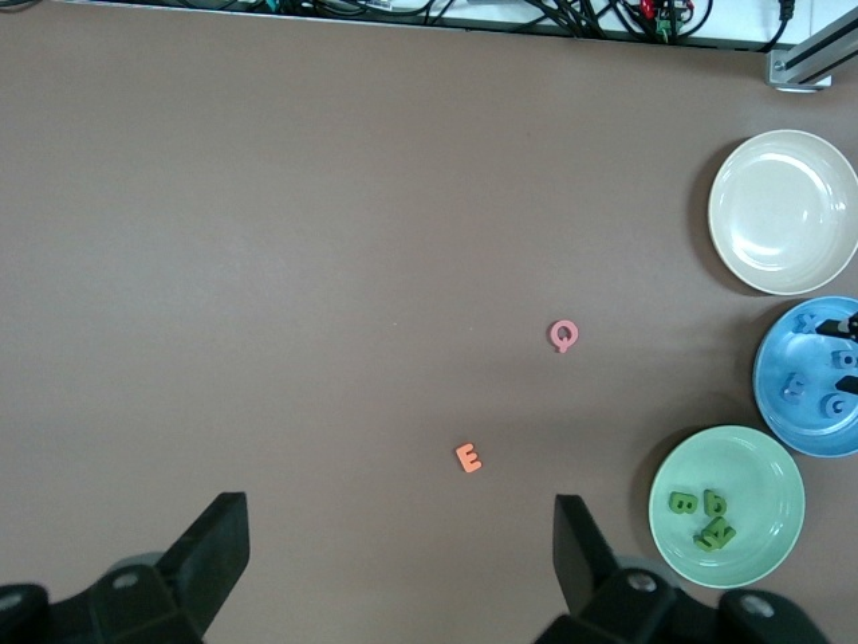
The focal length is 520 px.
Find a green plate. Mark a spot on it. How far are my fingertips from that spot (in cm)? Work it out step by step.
Where the fingertips would meet: pixel (400, 524), depth ≈ 16.4 cm
Green plate: pixel (733, 462), depth ≈ 64.4 cm
Forward = object depth − fingertip depth = 64.4 − 16.4 = 48.0 cm
Right of the fingertips ≈ 38.6 cm
Down from the fingertips ≈ 10.6 cm
Total distance = √(forward² + right² + down²) = √(48.0² + 38.6² + 10.6²) = 62.5 cm
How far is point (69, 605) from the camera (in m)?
0.104
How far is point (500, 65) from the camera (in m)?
0.614
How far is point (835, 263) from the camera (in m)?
0.641
